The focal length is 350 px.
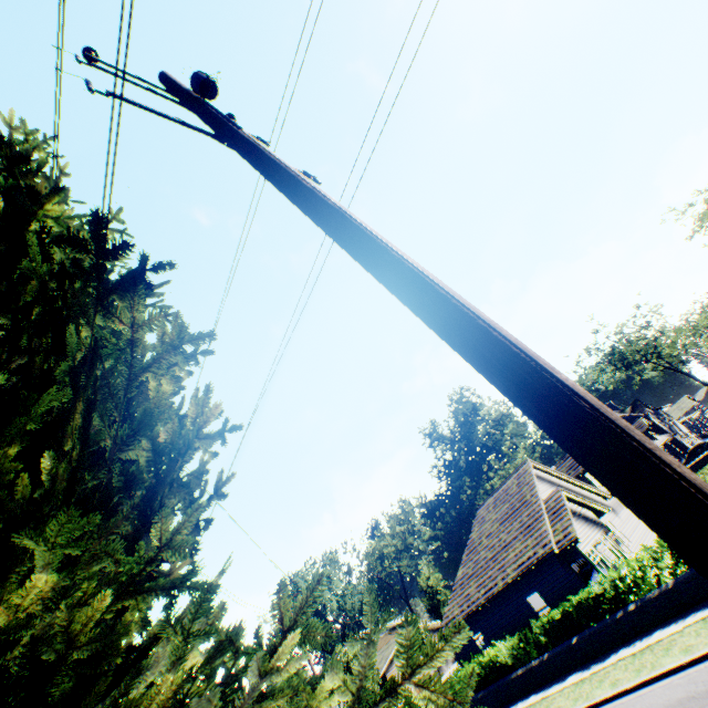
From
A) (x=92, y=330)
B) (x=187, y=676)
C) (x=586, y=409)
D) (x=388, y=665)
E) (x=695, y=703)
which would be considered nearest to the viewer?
(x=586, y=409)

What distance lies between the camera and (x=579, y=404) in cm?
122

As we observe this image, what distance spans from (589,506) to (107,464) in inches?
974

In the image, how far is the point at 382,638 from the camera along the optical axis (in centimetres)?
5500

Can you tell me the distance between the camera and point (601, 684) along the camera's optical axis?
11.7 meters

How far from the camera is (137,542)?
2.42m

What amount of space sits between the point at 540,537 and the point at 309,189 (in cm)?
2218

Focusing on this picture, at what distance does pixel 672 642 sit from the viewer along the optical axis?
1077 centimetres

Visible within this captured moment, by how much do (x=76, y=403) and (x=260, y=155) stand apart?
2.31 m

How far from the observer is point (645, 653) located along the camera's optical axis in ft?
37.2

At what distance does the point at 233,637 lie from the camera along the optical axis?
5.43ft

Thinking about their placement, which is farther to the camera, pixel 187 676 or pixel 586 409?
pixel 187 676

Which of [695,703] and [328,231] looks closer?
[328,231]

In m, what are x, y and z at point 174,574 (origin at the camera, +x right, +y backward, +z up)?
(-1.43, -2.81, -1.75)

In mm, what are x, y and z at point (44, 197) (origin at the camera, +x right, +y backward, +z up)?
(-3130, -3584, 1585)

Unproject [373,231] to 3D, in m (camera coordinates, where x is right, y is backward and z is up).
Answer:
(0.11, -2.05, 0.71)

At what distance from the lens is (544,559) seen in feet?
58.3

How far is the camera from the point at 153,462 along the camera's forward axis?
2371 millimetres

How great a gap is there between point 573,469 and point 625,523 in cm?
473

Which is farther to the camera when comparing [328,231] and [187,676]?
[328,231]

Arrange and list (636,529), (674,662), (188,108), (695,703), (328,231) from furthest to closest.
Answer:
(636,529), (674,662), (695,703), (188,108), (328,231)

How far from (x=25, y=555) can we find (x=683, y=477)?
8.51 ft

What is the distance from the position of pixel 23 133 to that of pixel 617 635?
21.5 metres
